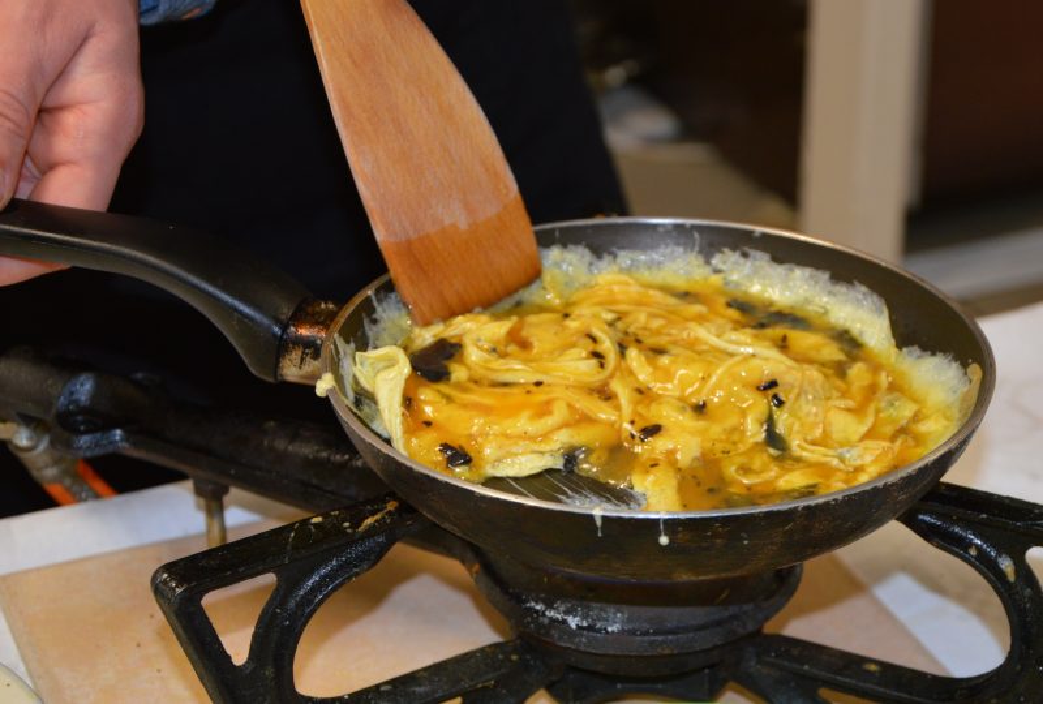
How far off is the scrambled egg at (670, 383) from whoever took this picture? about 0.641 m
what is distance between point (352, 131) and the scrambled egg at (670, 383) about 0.139 m
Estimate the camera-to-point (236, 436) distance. about 0.682 m
